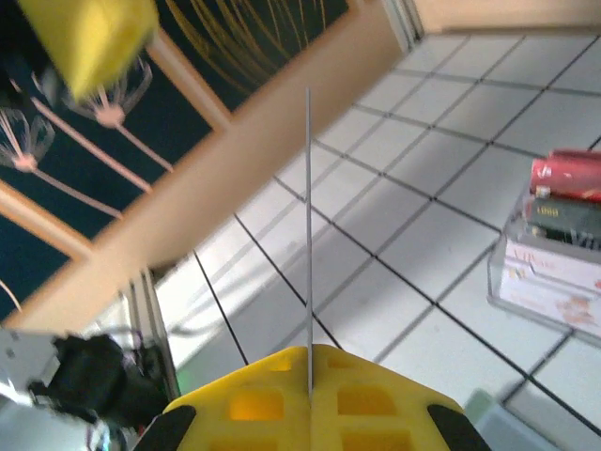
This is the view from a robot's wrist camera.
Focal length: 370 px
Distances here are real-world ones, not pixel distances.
The point at 374,313 lies at a distance from the point at 24,156 of about 57.3 centimetres.
Straight-line distance, the point at 356,25 to the point at 328,88: 13.0 centimetres.
Taking the point at 24,156 as the reference, the point at 356,25 is farther away by 15.6 centimetres.
The straight-line distance between the point at 546,101 and the point at 580,192 is 21.6 centimetres.
